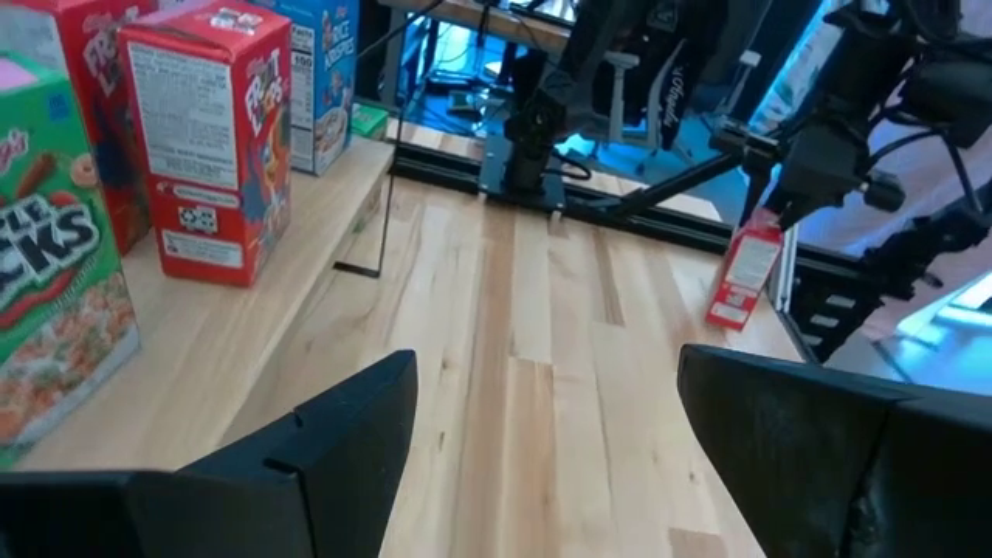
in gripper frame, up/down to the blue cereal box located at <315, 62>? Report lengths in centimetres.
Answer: Up 7.9cm
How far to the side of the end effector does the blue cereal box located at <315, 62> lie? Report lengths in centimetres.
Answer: Left 12.8cm
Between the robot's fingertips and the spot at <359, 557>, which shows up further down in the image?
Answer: The spot at <359, 557>
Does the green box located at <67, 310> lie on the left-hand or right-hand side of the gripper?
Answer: Left
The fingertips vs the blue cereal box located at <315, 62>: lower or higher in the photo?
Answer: Lower
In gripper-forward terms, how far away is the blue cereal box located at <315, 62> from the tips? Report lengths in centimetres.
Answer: 24.7cm
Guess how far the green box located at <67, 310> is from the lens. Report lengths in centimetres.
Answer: 17.6cm
